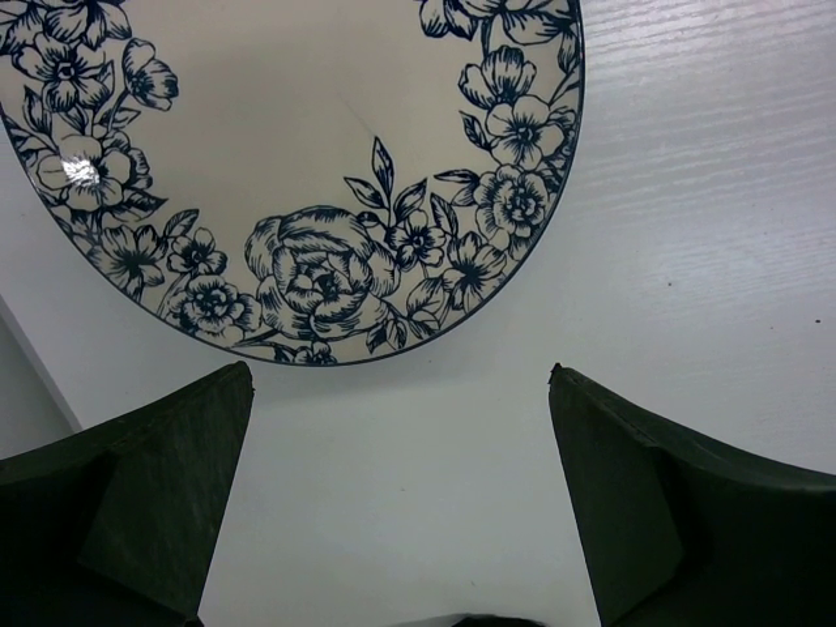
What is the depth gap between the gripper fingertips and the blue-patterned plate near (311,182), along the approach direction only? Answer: 0.099 m.
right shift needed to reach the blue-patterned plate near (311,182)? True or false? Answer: False.
